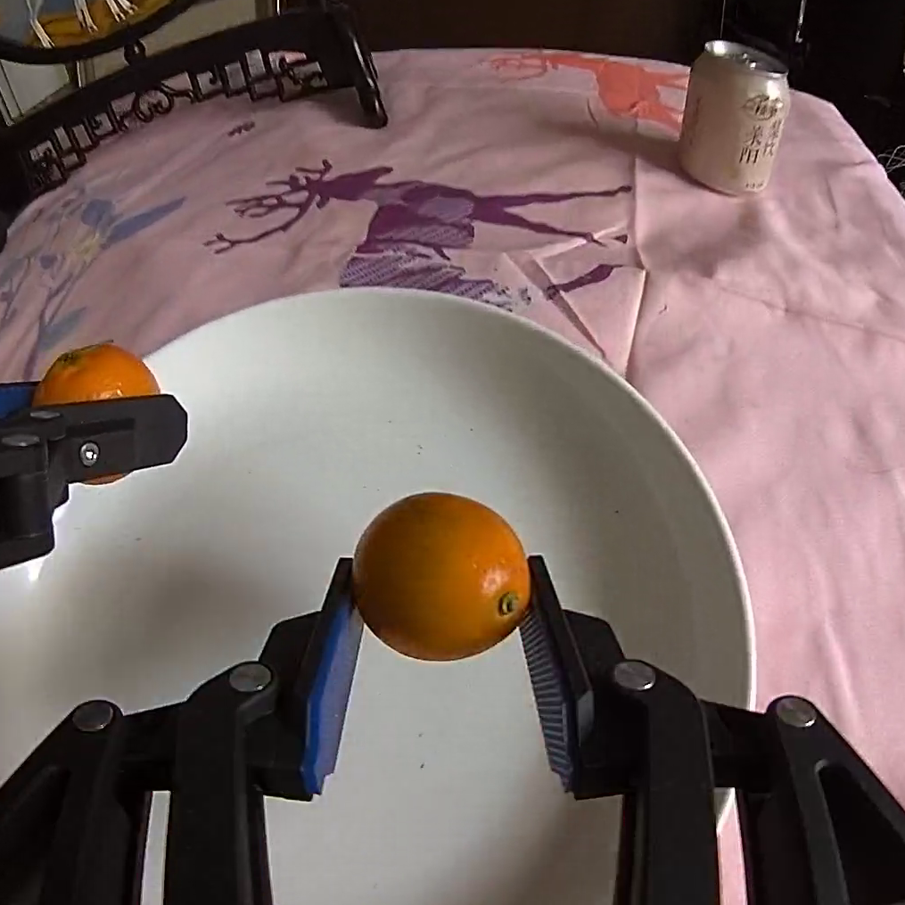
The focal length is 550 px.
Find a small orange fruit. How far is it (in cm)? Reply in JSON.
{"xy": [440, 567], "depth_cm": 9.6}
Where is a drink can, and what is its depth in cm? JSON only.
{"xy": [736, 104], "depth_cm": 23.9}
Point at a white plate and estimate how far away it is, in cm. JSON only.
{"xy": [444, 876], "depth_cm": 11.9}
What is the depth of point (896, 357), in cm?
20.0
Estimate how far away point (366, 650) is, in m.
0.160
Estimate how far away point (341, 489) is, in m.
0.190
